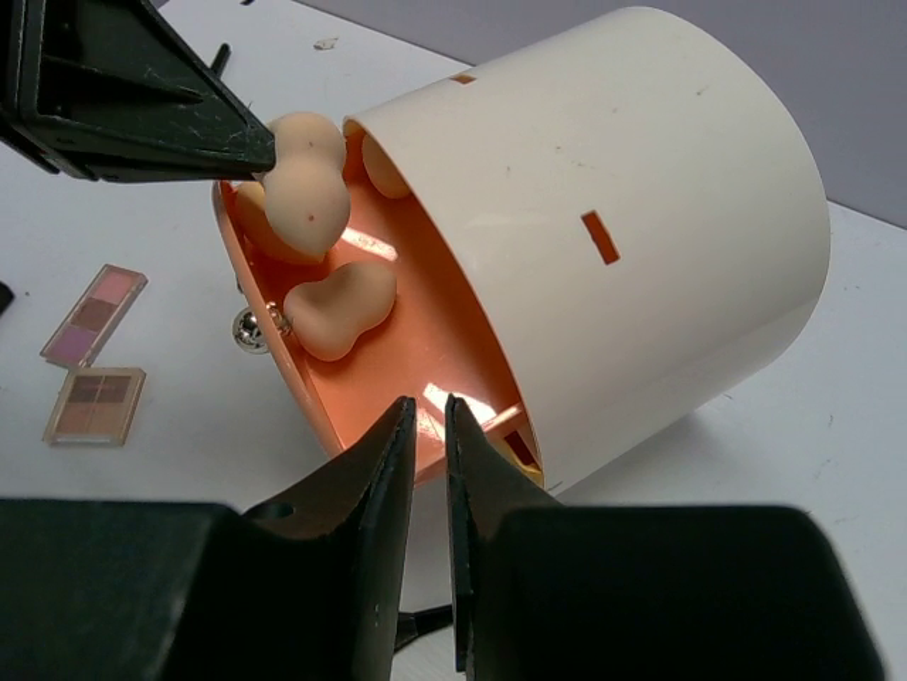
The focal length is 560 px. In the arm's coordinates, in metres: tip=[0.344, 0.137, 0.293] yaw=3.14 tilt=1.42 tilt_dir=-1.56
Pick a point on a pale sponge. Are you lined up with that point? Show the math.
Pale sponge: at (332, 311)
Spot straight below the gripper: (479, 572)
Error right in the image: about -0.053 m
Error up in the image: about 0.076 m
Image right, in the arm's axes = (cos(yaw), sin(yaw)) = (cos(3.14), sin(3.14)) = (-1.000, 0.002)
Image up, in the arm's axes = (-sin(yaw), cos(yaw)) = (-0.002, -1.000)
Move = error right * image right + error up * image up = -0.053 * (-1.000, 0.002) + 0.076 * (-0.002, -1.000) = (0.053, -0.076) m
New position = tip + move = (0.344, 0.137) + (0.053, -0.076) = (0.397, 0.061) m
Distance to move = sqrt(0.053^2 + (-0.076)^2) = 0.093 m
Lined up (within 0.02 m)? 0.093 >= 0.02, so no
